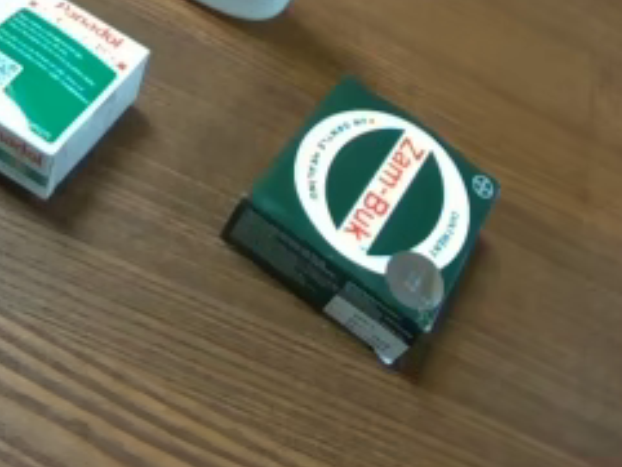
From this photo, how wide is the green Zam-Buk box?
6.1 cm
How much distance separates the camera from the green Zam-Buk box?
24.0 cm
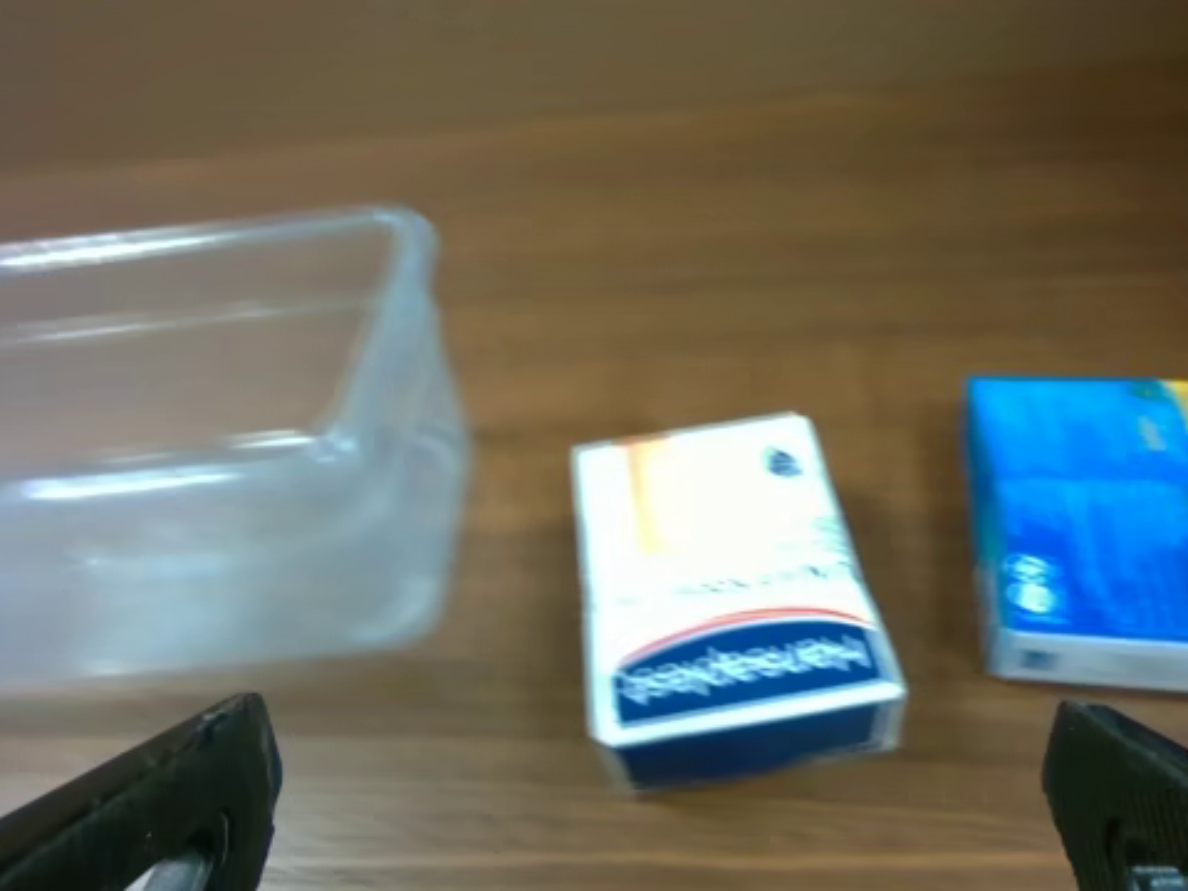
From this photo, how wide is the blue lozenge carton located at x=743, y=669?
7.9 cm
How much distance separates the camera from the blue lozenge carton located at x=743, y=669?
21.1 cm
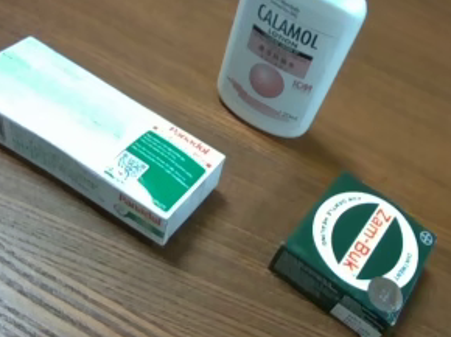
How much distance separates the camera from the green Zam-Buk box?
24.0 cm
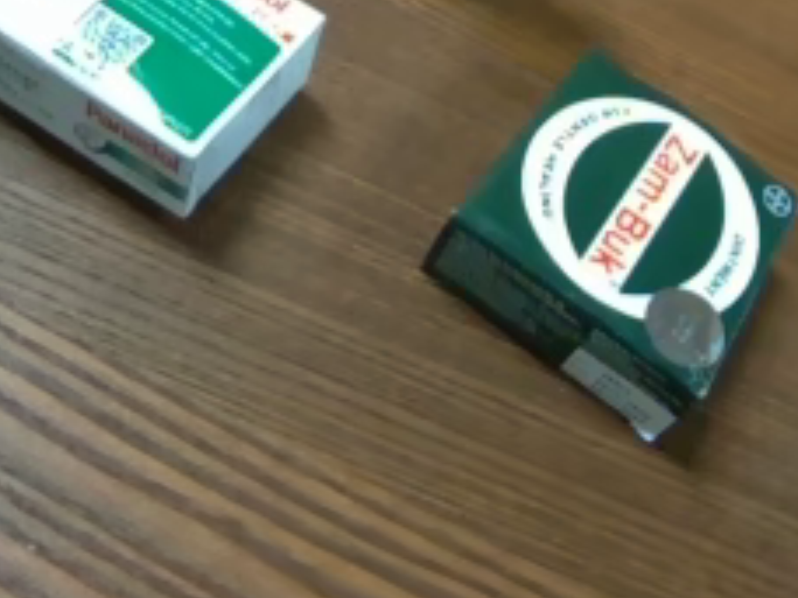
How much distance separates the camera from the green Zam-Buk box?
24.0 cm
